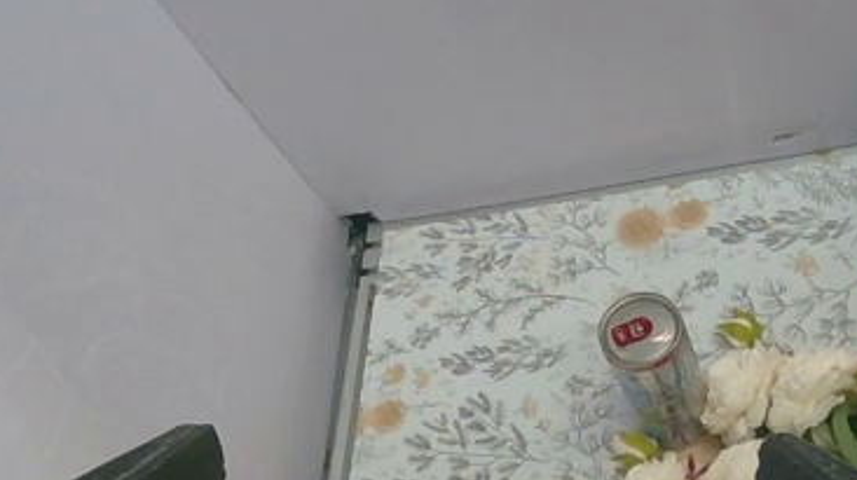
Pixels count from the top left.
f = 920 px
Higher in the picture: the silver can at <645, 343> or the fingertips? the silver can at <645, 343>
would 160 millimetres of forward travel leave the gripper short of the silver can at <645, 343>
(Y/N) Y
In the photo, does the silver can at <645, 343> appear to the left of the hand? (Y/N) N
